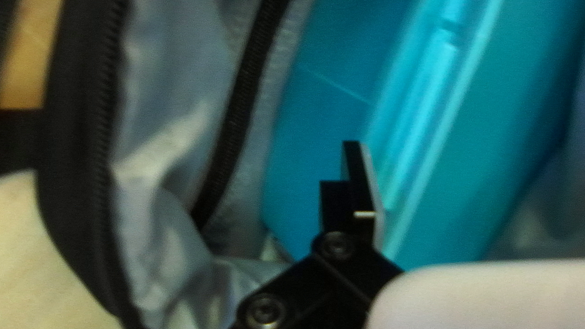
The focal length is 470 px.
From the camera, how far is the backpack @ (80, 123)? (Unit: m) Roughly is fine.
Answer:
0.16 m
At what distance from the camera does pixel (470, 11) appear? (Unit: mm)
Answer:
142 mm
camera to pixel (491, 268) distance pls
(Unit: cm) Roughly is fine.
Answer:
9 cm
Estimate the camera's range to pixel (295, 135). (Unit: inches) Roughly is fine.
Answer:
9 in
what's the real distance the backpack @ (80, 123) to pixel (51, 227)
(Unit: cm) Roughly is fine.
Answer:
5 cm
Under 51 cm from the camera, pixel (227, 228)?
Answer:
yes
